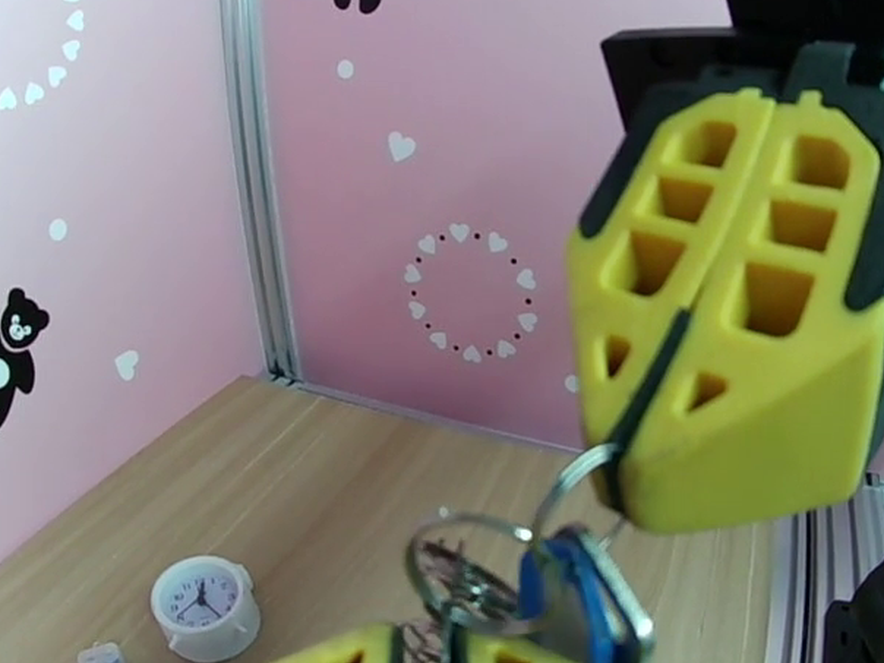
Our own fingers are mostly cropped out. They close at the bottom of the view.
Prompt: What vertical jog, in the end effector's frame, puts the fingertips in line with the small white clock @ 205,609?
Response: Move 30.9 cm down.

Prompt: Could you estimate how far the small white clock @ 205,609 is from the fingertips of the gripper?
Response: 42.7 cm in a straight line.

